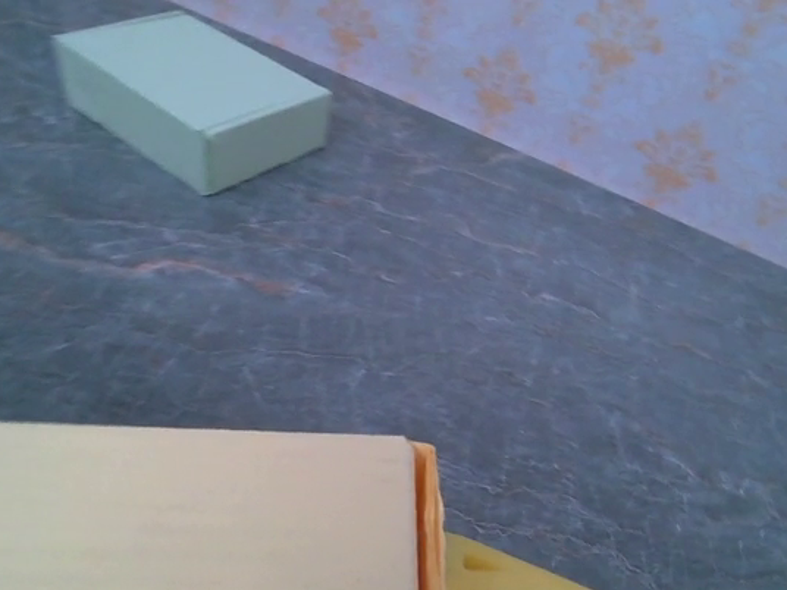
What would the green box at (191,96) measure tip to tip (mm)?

roughly 166 millimetres

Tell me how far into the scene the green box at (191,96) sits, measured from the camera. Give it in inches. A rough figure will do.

roughly 14 inches

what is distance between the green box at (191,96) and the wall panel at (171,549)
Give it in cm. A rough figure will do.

roughly 35 centimetres

